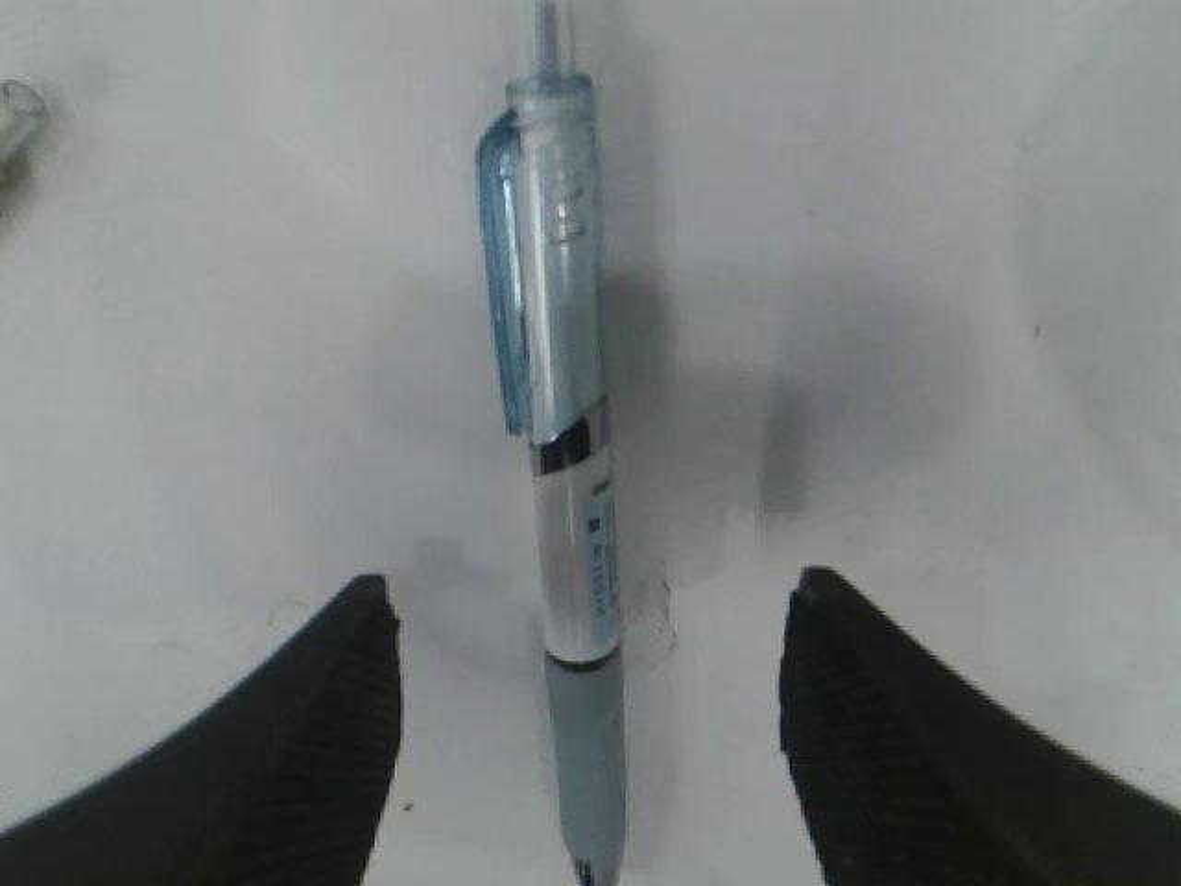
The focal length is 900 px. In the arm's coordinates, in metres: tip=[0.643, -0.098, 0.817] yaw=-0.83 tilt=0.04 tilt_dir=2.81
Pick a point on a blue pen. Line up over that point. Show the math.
Blue pen: pixel (563, 445)
Going straight down, the gripper lands at: (586, 542)
Error right in the image ≈ -0.004 m
Error up in the image ≈ 0.017 m
Image right, in the arm's axes = (cos(yaw), sin(yaw)) = (cos(-0.83), sin(-0.83)) = (0.675, -0.738)
Image up, in the arm's axes = (-sin(yaw), cos(yaw)) = (0.738, 0.675)
Move = error right · image right + error up · image up = -0.004 · (0.675, -0.738) + 0.017 · (0.738, 0.675) = (0.010, 0.014) m
Goal = tip + move = (0.643, -0.098) + (0.010, 0.014) = (0.653, -0.084) m
Length of the move = √(0.010² + 0.014²) = 0.017 m
Lined up to begin with (within 0.02 m)? 0.017 < 0.02, so yes
